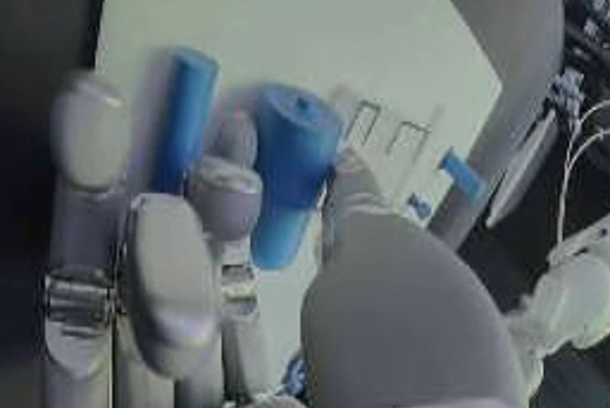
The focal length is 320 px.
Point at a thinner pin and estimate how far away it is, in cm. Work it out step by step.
Pixel: (179, 120)
Opposite edges: (160, 118), (205, 127)
Span in the image = √((205 - 160)² + (127 - 118)²) = 46 px
Actual span ≈ 1.4 cm
Depth = focal length · actual span / span in the image = 320 · 1.4 / 46 = 9.7 cm
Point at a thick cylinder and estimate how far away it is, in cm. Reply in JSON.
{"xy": [289, 168], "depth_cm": 11.6}
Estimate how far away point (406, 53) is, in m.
0.16
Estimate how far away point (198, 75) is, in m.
0.09
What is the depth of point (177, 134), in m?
0.09
